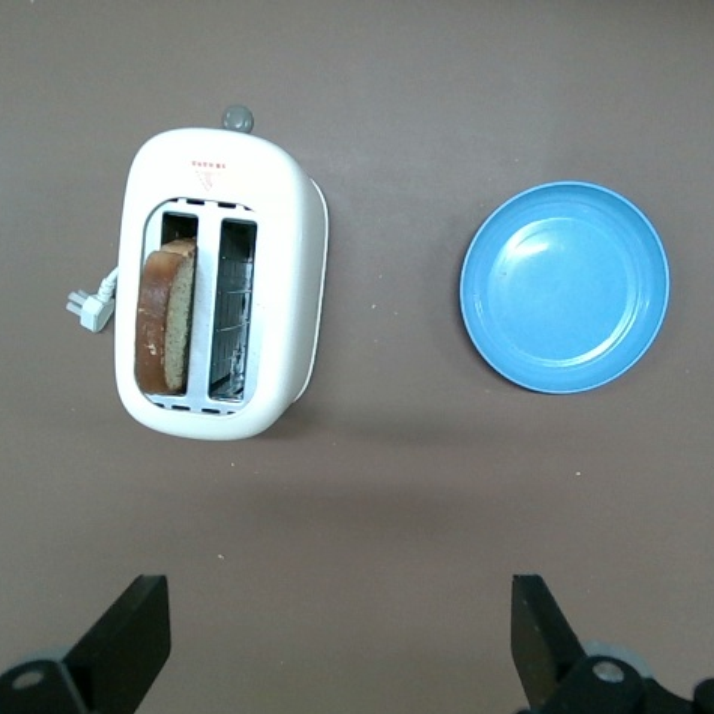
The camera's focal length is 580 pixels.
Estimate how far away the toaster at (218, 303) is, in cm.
40.5
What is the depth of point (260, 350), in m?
0.410
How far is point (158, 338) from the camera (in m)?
0.368
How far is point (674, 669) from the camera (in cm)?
62.4
